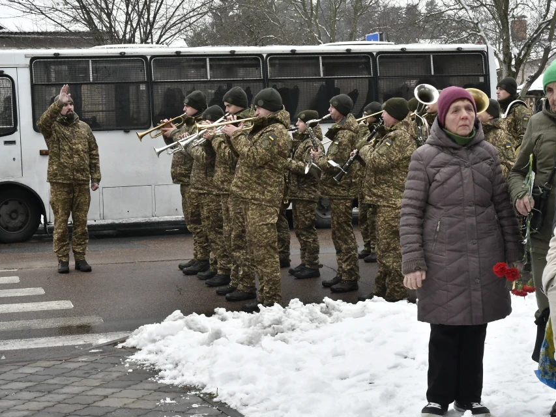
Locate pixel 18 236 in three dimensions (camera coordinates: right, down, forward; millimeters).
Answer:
(-4301, 459, 13638)

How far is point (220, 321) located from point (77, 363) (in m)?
1.26

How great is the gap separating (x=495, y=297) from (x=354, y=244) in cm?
446

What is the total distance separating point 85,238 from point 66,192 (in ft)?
2.21

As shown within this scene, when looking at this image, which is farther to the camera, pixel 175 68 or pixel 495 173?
pixel 175 68

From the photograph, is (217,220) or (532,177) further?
(217,220)

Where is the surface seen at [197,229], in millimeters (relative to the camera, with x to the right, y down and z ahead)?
(-990, 260, 10042)

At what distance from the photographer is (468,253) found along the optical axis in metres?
4.44

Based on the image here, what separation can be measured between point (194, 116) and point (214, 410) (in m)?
5.78

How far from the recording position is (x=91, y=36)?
22.8m

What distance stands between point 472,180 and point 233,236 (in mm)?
4224

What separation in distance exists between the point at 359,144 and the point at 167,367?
3702 millimetres

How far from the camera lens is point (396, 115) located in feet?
25.2

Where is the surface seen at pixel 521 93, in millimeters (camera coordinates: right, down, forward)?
(7690, -3639, 25747)

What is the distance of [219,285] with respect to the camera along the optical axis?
9310mm

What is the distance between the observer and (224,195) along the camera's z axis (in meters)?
8.71

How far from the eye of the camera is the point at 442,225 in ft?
14.7

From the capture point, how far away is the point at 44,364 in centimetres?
618

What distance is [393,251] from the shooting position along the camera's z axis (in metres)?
7.79

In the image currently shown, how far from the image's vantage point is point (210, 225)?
9390 mm

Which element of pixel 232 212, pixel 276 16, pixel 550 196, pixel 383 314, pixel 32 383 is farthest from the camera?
pixel 276 16

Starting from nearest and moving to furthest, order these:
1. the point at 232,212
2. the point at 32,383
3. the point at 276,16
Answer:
the point at 32,383, the point at 232,212, the point at 276,16
